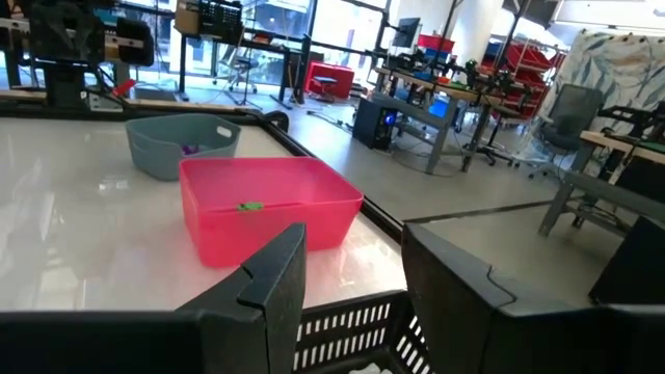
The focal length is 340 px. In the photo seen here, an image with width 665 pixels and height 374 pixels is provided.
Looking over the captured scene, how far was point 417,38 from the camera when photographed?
4.14m

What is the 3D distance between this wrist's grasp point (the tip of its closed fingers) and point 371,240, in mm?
322

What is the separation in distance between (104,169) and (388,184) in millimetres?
2685

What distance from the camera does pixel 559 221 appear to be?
303.5cm

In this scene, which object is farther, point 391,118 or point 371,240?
point 391,118

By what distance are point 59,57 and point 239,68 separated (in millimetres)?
4183

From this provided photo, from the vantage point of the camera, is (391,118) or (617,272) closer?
(617,272)

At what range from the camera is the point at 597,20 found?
151.34 inches

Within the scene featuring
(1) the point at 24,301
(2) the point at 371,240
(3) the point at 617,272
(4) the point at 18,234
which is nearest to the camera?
(1) the point at 24,301

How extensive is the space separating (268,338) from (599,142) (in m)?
3.14

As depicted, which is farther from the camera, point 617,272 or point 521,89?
point 521,89

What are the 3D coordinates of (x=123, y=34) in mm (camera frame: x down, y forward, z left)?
(-228, 500, 310)

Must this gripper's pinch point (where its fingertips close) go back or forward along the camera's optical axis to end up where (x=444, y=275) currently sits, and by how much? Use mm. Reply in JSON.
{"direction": "back", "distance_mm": 31}

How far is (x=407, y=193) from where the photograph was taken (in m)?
2.89

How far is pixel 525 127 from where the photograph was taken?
14.696 ft

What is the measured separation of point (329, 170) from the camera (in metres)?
0.44

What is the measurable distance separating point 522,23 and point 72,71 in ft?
15.66

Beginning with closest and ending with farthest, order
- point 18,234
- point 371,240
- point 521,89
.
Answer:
1. point 18,234
2. point 371,240
3. point 521,89

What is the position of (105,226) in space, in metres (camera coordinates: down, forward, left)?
(0.039, 0.337, 0.226)

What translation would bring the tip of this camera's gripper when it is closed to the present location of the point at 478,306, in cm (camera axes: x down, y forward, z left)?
(0.4, -4.4, -1.8)

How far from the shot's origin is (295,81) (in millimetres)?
4782

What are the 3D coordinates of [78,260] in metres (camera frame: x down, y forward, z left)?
(0.063, 0.290, 0.218)

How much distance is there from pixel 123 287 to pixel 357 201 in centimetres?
23.1

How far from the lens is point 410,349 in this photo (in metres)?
0.26

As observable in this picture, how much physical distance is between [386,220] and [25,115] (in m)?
0.59

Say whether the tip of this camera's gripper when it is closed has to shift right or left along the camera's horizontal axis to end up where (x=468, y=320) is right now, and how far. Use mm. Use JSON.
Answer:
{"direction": "right", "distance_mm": 17}

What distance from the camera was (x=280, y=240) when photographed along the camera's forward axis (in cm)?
9.2
